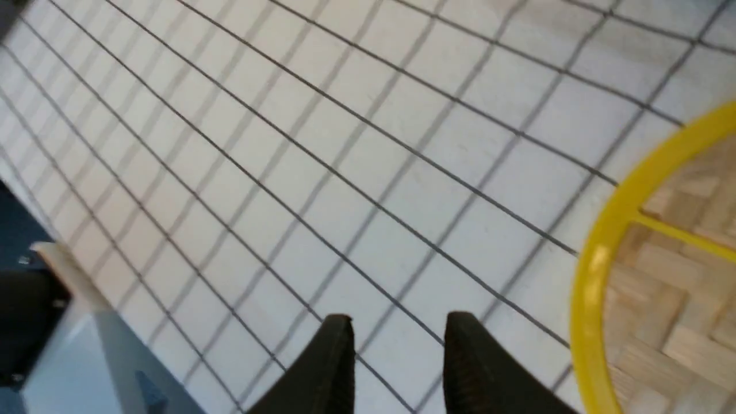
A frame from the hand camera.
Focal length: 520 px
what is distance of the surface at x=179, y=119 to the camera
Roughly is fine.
Along the camera's viewing axis, the surface at x=179, y=119 is 0.44 meters out.
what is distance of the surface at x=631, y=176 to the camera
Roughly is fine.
Along the camera's viewing axis, the surface at x=631, y=176 is 0.25 meters out.
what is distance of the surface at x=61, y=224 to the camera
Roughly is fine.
Along the camera's viewing axis, the surface at x=61, y=224 is 0.49 meters out.
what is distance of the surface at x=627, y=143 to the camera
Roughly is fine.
Along the camera's viewing axis, the surface at x=627, y=143 is 0.26 meters out.
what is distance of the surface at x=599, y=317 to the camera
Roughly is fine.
Along the camera's viewing axis, the surface at x=599, y=317 is 0.24 meters out.
